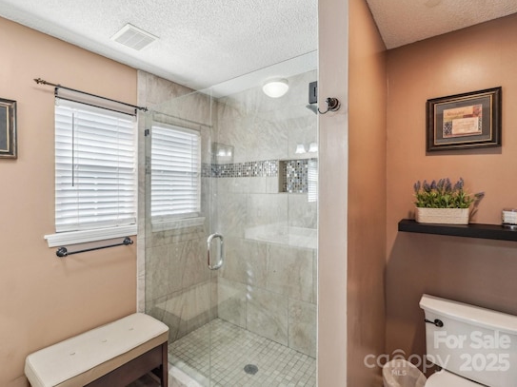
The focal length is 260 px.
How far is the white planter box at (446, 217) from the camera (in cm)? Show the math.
Endpoints: (415, 215), (469, 216)
Real size: about 32.1 cm
Apparent size = sqrt((469 - 415)^2 + (216 - 215)^2) = 54 px
Distance from the camera = focal length * real size / apparent size = 260 * 32.1 / 54 = 154.6 cm
